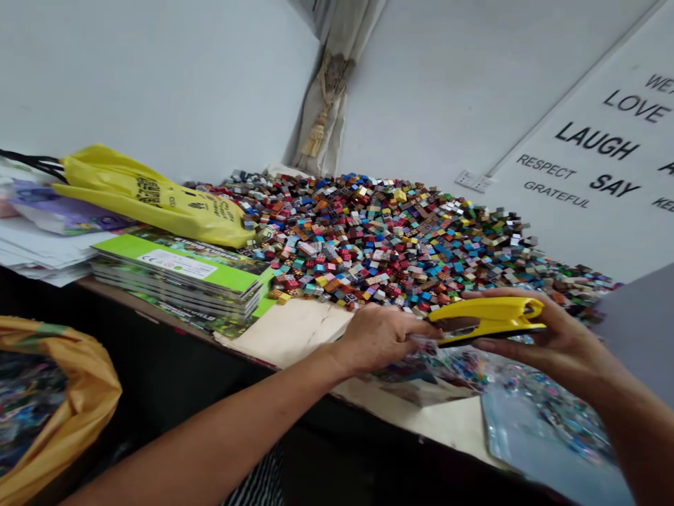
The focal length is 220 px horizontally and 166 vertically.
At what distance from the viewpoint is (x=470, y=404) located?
398 mm

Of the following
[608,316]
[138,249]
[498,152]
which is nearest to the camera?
[138,249]

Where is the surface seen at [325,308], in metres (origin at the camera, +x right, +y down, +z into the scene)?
(-0.025, 0.163, 0.493)

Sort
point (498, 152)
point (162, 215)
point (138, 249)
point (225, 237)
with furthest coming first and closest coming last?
point (498, 152)
point (225, 237)
point (162, 215)
point (138, 249)

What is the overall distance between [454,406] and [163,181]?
0.836 m

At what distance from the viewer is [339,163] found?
4.155 ft

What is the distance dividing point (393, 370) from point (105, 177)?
652 mm

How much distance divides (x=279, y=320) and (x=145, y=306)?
221 mm

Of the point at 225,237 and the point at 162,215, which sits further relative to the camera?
the point at 225,237

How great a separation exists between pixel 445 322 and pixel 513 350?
0.079 m

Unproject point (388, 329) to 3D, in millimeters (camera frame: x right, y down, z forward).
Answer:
(56, 110, 238)

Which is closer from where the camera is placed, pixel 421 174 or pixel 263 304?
pixel 263 304

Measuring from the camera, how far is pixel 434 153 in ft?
3.753

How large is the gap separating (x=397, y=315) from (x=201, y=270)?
341 mm

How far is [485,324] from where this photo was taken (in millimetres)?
216

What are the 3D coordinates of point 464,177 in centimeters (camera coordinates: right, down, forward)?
(66.6, -51.6, 116.9)

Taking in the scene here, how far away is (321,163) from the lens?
1.271 metres

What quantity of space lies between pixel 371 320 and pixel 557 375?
163 millimetres

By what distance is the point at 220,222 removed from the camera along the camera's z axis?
48.4 cm

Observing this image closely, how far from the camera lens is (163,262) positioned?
37.8cm

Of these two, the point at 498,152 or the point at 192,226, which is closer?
the point at 192,226

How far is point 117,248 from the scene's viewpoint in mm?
373

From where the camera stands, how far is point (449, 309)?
0.837 feet
